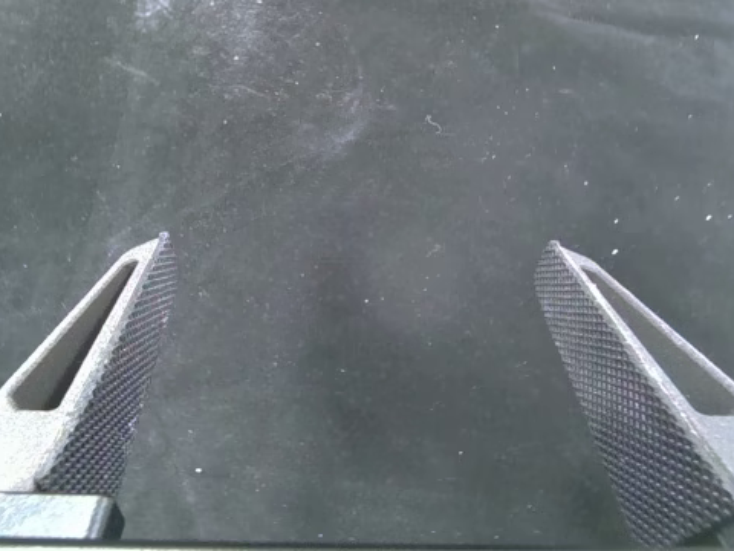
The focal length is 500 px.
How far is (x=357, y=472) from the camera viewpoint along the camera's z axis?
18.4 cm

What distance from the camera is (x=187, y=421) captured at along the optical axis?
0.592 ft

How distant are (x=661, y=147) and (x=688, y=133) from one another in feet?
0.07

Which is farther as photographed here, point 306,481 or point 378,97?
point 378,97

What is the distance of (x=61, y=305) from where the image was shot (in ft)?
0.62

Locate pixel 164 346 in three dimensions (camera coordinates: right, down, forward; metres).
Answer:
(-0.080, 0.028, 0.189)

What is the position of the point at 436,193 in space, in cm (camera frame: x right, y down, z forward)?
(3.2, -3.8, 23.5)

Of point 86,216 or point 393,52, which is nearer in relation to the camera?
point 86,216

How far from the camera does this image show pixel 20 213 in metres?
0.20

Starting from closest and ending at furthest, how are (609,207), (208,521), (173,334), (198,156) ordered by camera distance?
(208,521)
(173,334)
(198,156)
(609,207)

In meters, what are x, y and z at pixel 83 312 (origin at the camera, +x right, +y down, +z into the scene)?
(-0.055, 0.007, 0.092)

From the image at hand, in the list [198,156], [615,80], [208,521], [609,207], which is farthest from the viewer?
[615,80]

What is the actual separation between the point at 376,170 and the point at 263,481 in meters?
0.14

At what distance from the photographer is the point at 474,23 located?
0.922 ft

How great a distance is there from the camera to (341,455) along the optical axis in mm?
185

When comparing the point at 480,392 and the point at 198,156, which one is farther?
the point at 198,156

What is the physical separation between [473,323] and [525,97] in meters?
0.13

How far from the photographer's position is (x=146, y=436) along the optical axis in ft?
0.58

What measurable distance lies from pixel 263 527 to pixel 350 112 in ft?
0.61

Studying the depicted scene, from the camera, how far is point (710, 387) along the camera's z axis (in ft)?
0.30

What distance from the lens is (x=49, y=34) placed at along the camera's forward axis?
238 millimetres

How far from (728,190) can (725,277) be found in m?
0.05

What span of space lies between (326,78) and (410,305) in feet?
0.41
